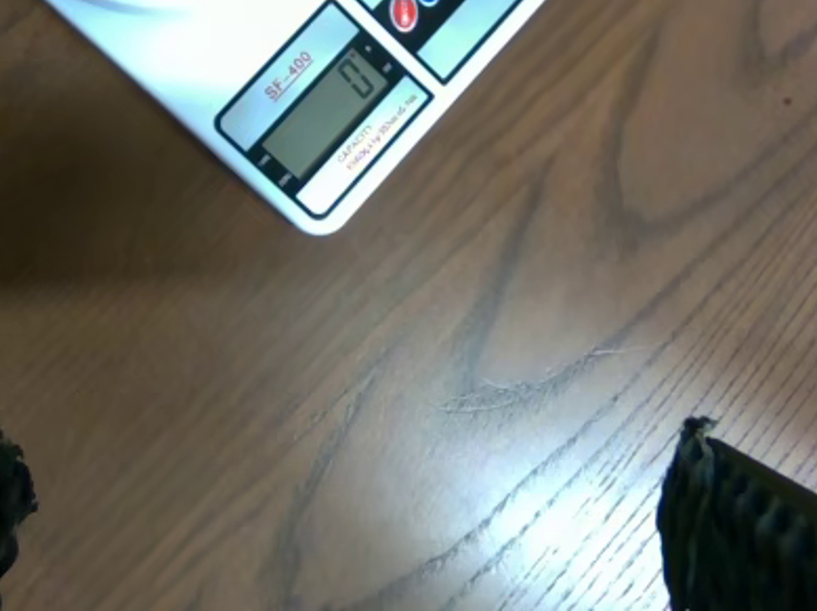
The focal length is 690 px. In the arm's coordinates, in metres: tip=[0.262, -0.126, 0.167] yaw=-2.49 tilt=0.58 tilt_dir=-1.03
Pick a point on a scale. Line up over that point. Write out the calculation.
Scale: pixel (309, 51)
Going straight down, the gripper lands at: (314, 373)
Offset right in the image ≈ -0.005 m
Offset up in the image ≈ 0.122 m
Image right, in the arm's axes = (cos(yaw), sin(yaw)) = (cos(-2.49), sin(-2.49)) = (-0.795, -0.606)
Image up, in the arm's axes = (-sin(yaw), cos(yaw)) = (0.606, -0.795)
Move = offset right × image right + offset up × image up = -0.005 × (-0.795, -0.606) + 0.122 × (0.606, -0.795) = (0.078, -0.094) m
New position = tip + move = (0.262, -0.126) + (0.078, -0.094) = (0.340, -0.220) m
Length of the move = √(0.078² + (-0.094)²) = 0.122 m
Lined up before moving (within 0.02 m)? 0.122 ≥ 0.02, so no
